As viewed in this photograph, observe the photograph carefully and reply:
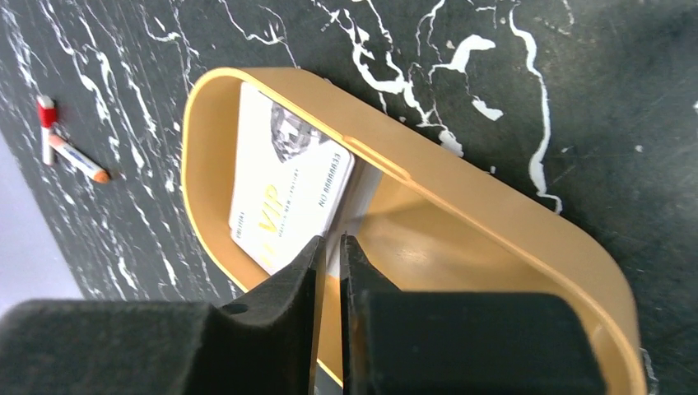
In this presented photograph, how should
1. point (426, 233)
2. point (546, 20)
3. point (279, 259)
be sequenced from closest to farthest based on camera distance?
1. point (546, 20)
2. point (426, 233)
3. point (279, 259)

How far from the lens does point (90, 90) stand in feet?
1.03

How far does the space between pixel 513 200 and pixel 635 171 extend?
0.117ft

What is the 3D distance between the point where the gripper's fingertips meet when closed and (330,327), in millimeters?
45

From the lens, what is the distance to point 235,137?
177 millimetres

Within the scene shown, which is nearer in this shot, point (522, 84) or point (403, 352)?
point (403, 352)

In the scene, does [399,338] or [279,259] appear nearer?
[399,338]

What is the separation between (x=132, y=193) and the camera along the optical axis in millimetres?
331

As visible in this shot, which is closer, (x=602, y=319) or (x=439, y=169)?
(x=602, y=319)

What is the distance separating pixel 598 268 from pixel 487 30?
8.1cm

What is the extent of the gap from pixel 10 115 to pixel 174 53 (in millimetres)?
460

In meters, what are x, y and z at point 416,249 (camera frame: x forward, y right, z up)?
(0.156, 0.029, -0.021)

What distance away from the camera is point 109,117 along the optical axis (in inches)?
12.15

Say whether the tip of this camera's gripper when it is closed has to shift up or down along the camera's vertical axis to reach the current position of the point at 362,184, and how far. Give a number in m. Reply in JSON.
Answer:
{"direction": "up", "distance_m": 0.024}

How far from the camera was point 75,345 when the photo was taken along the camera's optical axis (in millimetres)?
31

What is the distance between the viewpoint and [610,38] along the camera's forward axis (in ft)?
0.33

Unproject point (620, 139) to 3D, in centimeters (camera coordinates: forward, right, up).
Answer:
(10.5, 8.0, 1.8)

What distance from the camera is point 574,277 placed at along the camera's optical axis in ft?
0.29

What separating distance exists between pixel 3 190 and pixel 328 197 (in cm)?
70.5

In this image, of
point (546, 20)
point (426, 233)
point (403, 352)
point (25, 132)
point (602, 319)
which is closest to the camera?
point (403, 352)

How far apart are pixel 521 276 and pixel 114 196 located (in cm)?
38.3

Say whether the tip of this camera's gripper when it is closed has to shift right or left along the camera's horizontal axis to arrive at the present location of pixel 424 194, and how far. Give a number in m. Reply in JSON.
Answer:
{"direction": "right", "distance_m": 0.029}

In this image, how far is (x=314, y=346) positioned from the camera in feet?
0.39

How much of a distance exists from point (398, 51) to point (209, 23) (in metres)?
0.12

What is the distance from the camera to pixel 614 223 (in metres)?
0.11

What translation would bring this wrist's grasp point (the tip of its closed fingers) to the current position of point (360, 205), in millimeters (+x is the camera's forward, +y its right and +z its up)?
(9, 12, 16)

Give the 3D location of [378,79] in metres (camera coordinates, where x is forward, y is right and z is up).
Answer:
(0.146, 0.012, 0.050)
